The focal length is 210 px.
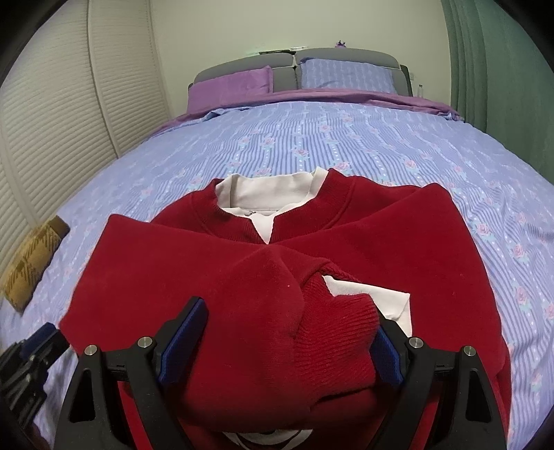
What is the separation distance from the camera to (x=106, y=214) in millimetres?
287

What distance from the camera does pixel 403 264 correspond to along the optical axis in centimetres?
12.9

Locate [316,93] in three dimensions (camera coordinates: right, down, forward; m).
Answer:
(0.151, -0.577, 0.711)

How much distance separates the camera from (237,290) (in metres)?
0.112

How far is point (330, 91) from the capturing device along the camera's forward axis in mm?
758

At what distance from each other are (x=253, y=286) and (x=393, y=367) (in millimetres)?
79

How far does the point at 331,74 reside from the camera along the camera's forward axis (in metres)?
1.145

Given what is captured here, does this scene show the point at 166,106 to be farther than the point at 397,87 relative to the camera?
Yes

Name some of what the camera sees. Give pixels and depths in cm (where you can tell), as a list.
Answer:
- red sweater (346, 252): 14.9 cm
- bed (346, 145): 30.3 cm
- folded brown plaid cloth (33, 258)

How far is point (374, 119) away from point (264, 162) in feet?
1.086

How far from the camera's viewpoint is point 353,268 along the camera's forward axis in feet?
0.456

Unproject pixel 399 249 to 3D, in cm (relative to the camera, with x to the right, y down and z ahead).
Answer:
(8.7, 0.9, 13.6)

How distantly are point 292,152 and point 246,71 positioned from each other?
4.981 feet

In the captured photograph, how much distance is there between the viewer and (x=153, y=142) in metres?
0.724

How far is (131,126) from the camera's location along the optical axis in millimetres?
1326

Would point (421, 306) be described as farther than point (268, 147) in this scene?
No

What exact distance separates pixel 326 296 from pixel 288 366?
42 mm

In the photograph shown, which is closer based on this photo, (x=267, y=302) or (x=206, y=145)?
(x=267, y=302)
